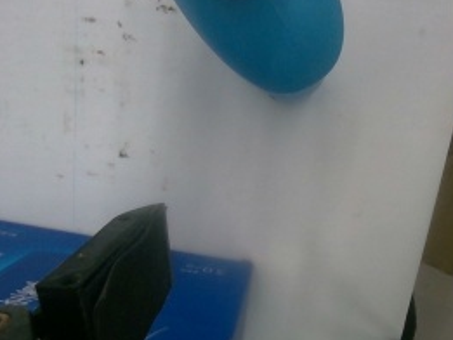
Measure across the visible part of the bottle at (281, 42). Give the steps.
True size ≈ 5.2 cm
Endpoints: (205, 42), (342, 42)
Apparent size = 342 - 205 = 137 px
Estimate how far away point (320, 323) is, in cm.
33.6
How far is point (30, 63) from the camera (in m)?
0.293
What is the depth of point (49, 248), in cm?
28.5
